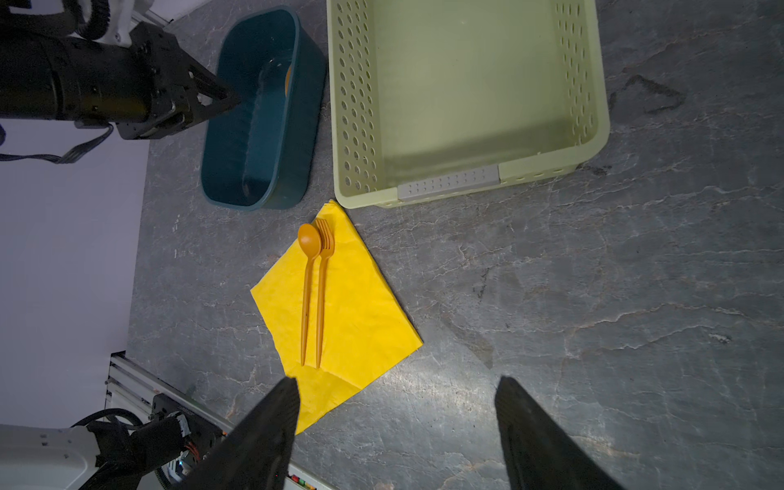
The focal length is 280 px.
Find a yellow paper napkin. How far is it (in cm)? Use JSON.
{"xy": [371, 337], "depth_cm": 31.9}
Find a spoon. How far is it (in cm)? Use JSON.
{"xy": [308, 237], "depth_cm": 35.8}
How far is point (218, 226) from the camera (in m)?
0.479
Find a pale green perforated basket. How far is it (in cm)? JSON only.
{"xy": [466, 85], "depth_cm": 28.9}
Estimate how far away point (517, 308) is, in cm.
25.5
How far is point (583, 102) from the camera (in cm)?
19.4
